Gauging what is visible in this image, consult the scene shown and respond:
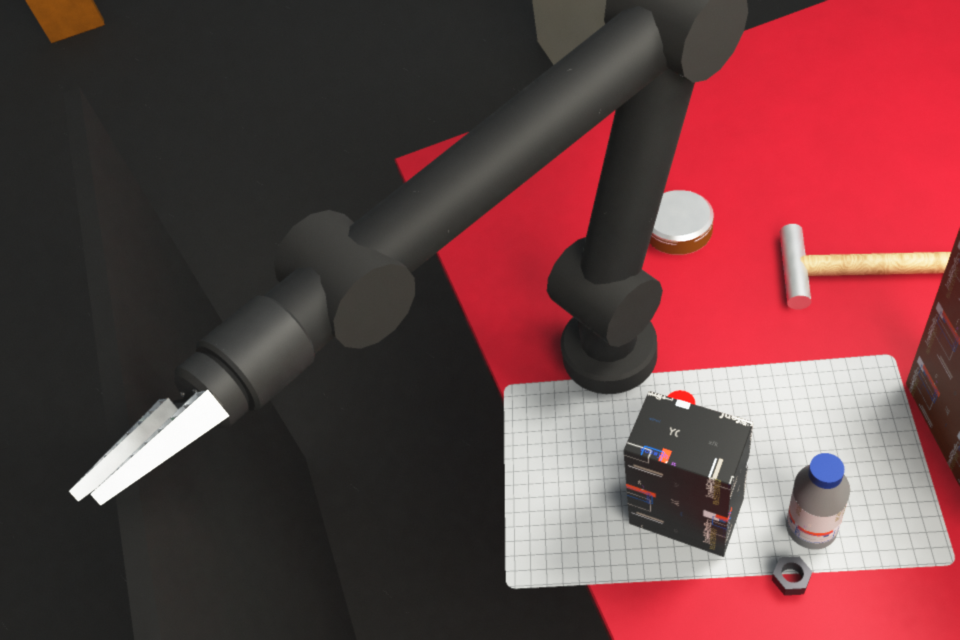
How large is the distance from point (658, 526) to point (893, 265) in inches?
16.88

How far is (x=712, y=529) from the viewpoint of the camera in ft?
3.08

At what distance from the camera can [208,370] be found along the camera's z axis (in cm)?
74.0

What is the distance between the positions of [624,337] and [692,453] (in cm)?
19.2

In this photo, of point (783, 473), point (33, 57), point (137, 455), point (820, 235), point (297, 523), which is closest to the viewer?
point (137, 455)

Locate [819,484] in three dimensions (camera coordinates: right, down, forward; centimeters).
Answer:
(30.7, 14.9, 88.5)

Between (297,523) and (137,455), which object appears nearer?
(137,455)

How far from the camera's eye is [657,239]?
1.21m

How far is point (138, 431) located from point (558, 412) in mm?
494

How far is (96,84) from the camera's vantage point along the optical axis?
2.74 metres

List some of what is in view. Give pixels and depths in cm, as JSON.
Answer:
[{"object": "hammer", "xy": [844, 265], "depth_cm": 114.2}, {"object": "nut", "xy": [796, 566], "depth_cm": 95.1}]

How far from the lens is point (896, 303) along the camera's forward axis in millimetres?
1126

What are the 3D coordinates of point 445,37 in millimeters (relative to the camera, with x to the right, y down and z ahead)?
(-92, -757, 2621)

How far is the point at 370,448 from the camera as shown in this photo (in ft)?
6.19

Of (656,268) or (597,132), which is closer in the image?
(656,268)

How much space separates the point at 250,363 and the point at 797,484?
1.693 feet

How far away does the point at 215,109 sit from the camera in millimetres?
2590

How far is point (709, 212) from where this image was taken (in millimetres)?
1206
